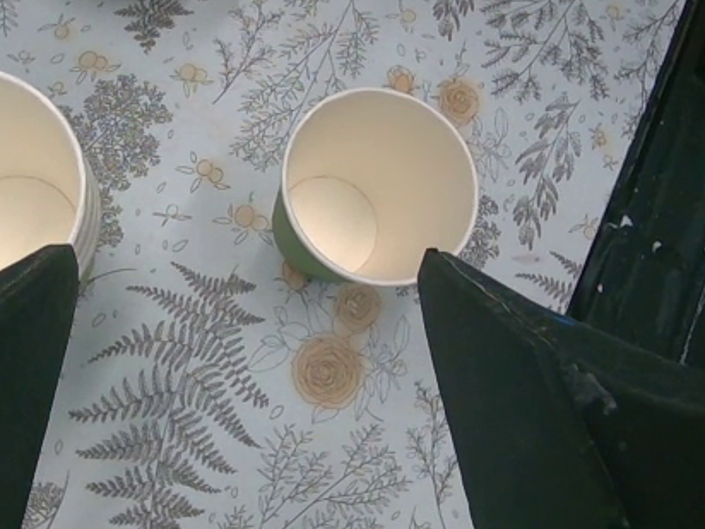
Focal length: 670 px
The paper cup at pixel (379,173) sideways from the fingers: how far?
The side offset from the fingertips to the paper cup at pixel (379,173) works out to 0.069 m right.

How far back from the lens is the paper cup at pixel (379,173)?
The camera is separated from the paper cup at pixel (379,173) by 0.368 m.

